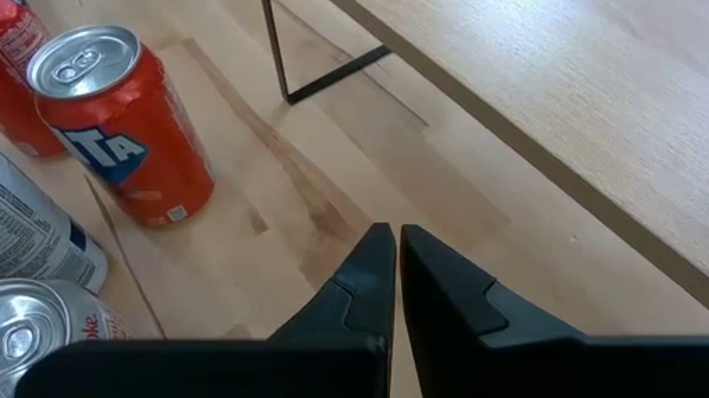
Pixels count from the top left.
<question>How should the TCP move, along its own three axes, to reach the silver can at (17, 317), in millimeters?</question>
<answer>Left: 126 mm / down: 43 mm / forward: 27 mm</answer>
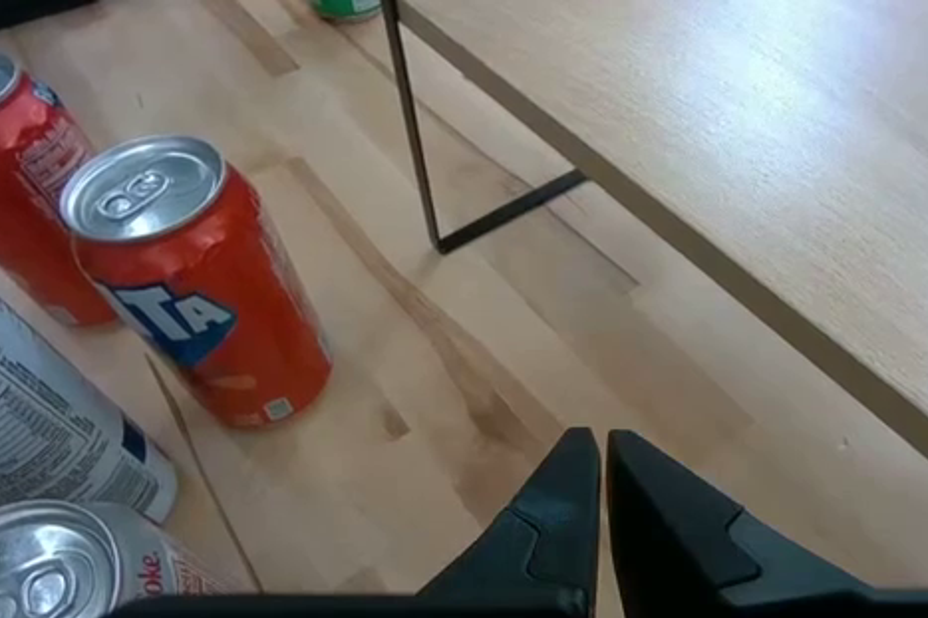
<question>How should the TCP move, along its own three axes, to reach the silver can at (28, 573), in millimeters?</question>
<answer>Left: 130 mm / down: 43 mm / forward: 23 mm</answer>
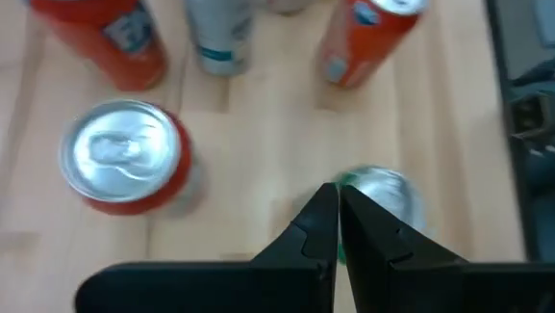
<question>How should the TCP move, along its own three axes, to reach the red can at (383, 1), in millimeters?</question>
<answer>Right: 41 mm / up: 74 mm / forward: 147 mm</answer>
